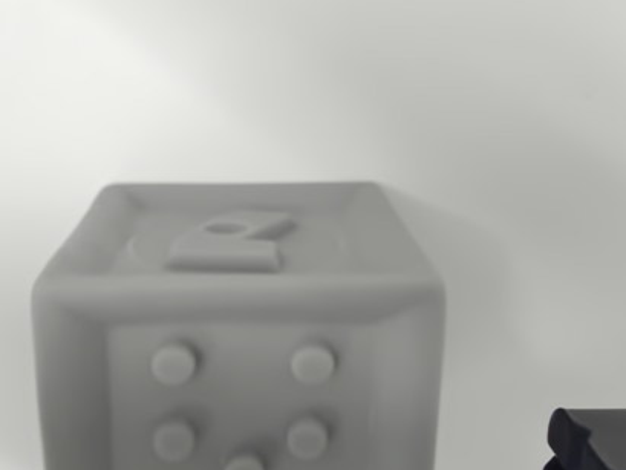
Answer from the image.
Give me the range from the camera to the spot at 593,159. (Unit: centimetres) roughly 15.7 cm
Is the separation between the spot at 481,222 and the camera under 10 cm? no
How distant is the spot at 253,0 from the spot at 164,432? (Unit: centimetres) roughly 7.9 cm
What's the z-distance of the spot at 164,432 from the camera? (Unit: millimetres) roughly 109 mm
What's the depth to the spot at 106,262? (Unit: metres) roughly 0.111 m
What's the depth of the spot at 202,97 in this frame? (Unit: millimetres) roughly 147 mm
